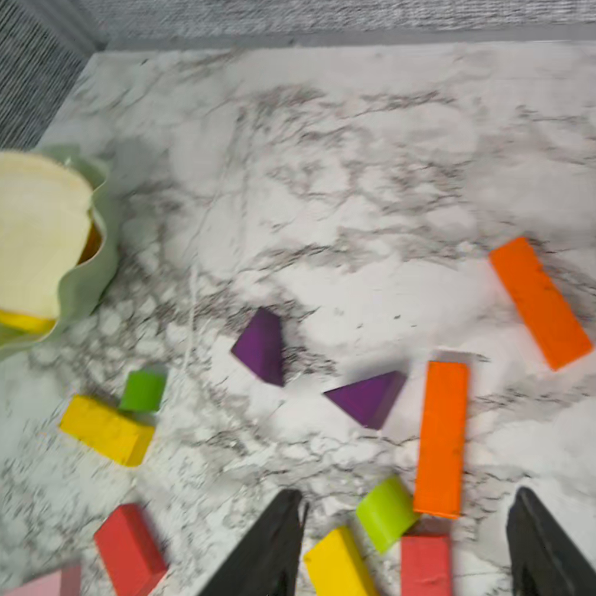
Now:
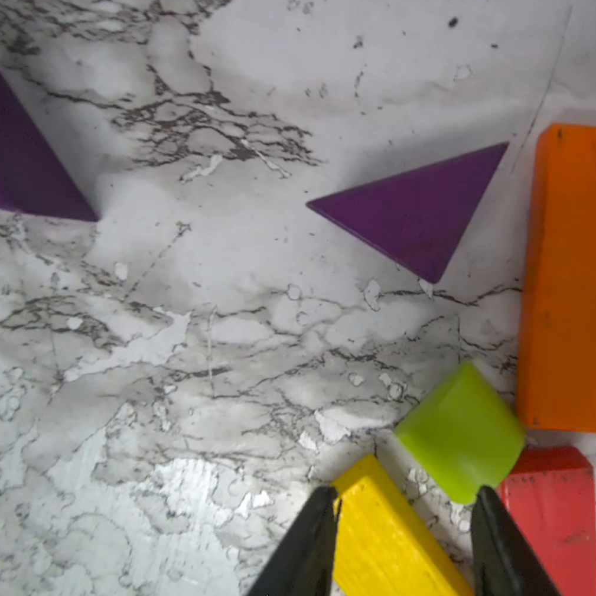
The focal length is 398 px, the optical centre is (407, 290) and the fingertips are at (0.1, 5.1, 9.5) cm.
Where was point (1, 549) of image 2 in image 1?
[177, 557]
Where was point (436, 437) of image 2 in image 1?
[370, 513]
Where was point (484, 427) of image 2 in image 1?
[389, 505]
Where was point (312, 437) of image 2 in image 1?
[319, 512]
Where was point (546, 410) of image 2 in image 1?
[422, 501]
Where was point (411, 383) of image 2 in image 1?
[368, 486]
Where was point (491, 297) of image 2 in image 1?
[409, 442]
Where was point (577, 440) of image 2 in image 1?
[452, 530]
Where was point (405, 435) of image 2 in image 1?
[356, 509]
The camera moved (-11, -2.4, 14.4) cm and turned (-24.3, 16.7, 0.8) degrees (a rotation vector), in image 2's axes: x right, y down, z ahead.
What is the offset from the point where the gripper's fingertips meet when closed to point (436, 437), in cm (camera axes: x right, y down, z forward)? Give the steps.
In image 1: (370, 513)
Lens distortion: small
Corrected for the turn = (370, 513) rotated by (24.3, -16.7, -0.8) degrees = (260, 332)
Parallax in x = 260 − 436 = -176 px
Pixels from centre = 260 − 407 = -147 px
Depth = (focal length × move right − pixels from centre × move ahead) ÷ parallax = (398 × (-11) − (-147) × 14.4) ÷ (-176) = (-4378 − (-2116.8)) ÷ (-176) = -2261.2 ÷ (-176) = 12.8 cm
Right of the camera ≈ 0.9 cm
Down from the camera ≈ 4.4 cm
Offset = (right, down, depth) − fingertips = (0.9, 4.4, 12.8) − (0.1, 5.1, 9.5) = (0.8, -0.7, 3.3) cm
Between the fingers? no
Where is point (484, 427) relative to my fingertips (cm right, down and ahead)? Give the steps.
In image 1: (389, 505)
Lens distortion: small
Corrected for the turn = (389, 505) rotated by (24.3, -16.7, -0.8) degrees = (278, 324)
Parallax in x = 278 − 484 = -206 px
Pixels from centre = 278 − 407 = -129 px
Depth = (focal length × move right − pixels from centre × move ahead) ÷ parallax = (398 × (-11) − (-129) × 14.4) ÷ (-206) = (-4378 − (-1857.6)) ÷ (-206) = -2520.4 ÷ (-206) = 12.2 cm
Right of the camera ≈ 2.4 cm
Down from the camera ≈ 3.9 cm
Offset = (right, down, depth) − fingertips = (2.4, 3.9, 12.2) − (0.1, 5.1, 9.5) = (2.3, -1.2, 2.7) cm
Between the fingers? no
